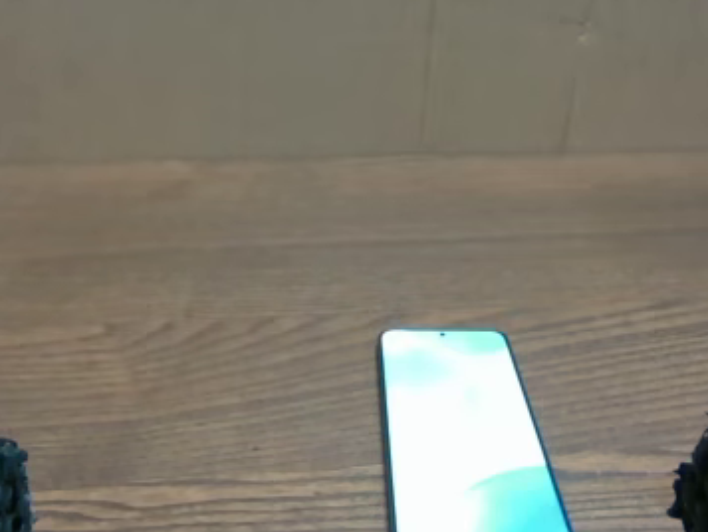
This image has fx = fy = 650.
What's the range from the camera to point (165, 451), in meters? Return JSON. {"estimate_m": 0.309}
Depth-wise, which is further back, point (601, 368) or point (195, 257)? Return JSON. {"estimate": "point (195, 257)"}
What depth would a depth sensor at the camera report for point (256, 322), in meters? Return JSON. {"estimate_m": 0.394}
Determine whether point (417, 425) is located at a distance greater than 0.6 meters from the camera. Return JSON. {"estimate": false}
